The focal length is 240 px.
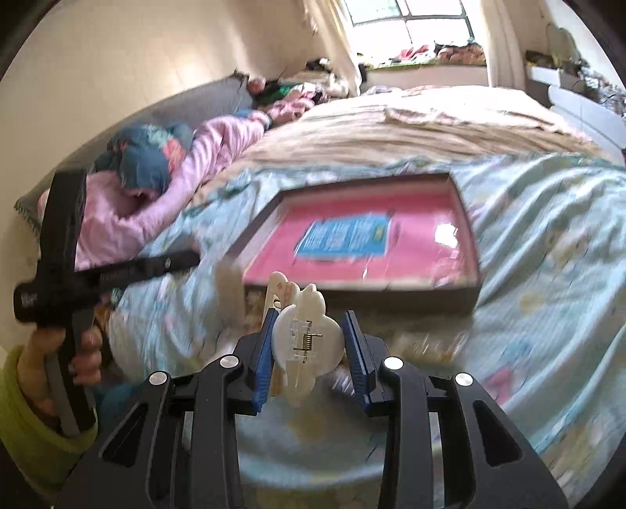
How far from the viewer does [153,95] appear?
1231 mm

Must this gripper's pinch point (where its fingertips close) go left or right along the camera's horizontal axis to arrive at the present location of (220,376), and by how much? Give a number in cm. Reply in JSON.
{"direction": "left", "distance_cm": 3.0}

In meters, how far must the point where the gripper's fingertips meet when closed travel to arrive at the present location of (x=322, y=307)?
0.02

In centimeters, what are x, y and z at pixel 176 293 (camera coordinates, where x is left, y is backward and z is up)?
(22.2, -35.0, -5.9)

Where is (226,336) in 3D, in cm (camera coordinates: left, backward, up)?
(9.6, -25.2, -9.1)

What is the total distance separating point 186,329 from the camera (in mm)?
281

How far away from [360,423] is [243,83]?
243.1cm

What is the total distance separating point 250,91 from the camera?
1.80 metres

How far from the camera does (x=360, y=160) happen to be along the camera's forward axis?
1.743 ft

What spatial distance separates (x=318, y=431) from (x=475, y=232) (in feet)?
0.90

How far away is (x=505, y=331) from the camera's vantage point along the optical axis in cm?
15.0

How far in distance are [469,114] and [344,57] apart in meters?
2.01

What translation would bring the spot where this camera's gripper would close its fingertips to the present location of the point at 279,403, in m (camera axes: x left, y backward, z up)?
(0.028, -0.049, -0.089)

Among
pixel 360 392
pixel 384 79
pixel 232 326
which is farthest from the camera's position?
pixel 384 79

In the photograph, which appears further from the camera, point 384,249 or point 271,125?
point 271,125

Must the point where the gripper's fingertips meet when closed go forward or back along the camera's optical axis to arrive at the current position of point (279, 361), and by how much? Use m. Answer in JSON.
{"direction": "back", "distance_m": 0.030}

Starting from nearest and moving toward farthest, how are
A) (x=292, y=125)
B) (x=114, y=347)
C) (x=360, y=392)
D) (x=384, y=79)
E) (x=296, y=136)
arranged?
(x=360, y=392) → (x=114, y=347) → (x=296, y=136) → (x=292, y=125) → (x=384, y=79)

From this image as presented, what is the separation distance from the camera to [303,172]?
0.57m

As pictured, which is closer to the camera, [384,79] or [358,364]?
[358,364]

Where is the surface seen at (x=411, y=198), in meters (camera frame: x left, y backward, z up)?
(-0.155, -0.338, 0.091)

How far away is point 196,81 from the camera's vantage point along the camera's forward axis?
151.8 centimetres

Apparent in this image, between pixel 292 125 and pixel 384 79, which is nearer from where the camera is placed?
pixel 292 125

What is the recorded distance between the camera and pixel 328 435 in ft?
0.48

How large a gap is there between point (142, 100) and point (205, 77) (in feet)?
2.25

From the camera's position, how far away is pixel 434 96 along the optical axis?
0.91m

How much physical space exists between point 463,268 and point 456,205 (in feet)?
0.34

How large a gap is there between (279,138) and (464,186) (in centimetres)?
92.8
